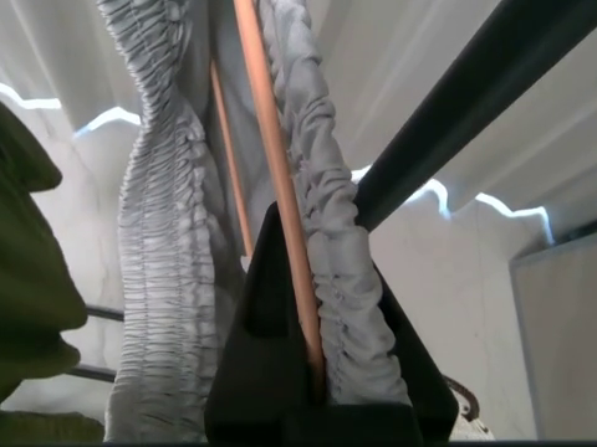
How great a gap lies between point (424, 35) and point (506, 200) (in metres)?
0.776

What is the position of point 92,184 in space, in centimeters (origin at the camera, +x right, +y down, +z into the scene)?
(-60.6, -11.5, 113.6)

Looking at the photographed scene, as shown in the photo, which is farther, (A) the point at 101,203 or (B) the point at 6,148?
(A) the point at 101,203

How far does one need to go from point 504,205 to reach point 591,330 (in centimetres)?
47.6

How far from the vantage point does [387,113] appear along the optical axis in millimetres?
1040

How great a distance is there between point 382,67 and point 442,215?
2.144ft

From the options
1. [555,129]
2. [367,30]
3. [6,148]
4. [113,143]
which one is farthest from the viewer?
[113,143]

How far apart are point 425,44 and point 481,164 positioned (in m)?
0.467

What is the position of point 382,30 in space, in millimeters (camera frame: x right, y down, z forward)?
(168, -391, 819)

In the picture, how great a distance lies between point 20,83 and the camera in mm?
1102

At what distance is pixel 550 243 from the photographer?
1.464 metres

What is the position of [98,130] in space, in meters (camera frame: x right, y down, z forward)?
(-0.622, -0.289, 1.201)

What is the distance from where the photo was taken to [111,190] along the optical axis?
44.98 inches

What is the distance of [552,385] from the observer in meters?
1.170

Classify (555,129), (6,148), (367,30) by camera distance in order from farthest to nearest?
(555,129) → (367,30) → (6,148)

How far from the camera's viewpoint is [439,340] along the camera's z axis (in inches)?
48.66

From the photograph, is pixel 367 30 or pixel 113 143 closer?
pixel 367 30

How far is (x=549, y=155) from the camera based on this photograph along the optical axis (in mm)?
1106

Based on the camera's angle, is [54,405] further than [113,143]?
No

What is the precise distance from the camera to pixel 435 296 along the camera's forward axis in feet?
4.202

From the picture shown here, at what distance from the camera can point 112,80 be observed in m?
1.075

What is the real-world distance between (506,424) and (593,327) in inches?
14.53

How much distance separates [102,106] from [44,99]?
192 millimetres
